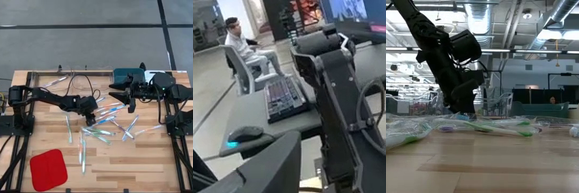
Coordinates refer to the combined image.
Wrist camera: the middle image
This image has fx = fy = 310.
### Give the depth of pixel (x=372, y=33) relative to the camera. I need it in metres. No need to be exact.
0.99 m

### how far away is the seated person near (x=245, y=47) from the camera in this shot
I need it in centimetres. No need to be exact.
350 cm

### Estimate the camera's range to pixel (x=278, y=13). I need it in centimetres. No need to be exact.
519 cm

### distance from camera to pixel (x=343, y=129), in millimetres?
369 mm

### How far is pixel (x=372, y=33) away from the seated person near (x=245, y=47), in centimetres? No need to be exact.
264 cm

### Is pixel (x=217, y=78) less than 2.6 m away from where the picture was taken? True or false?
false

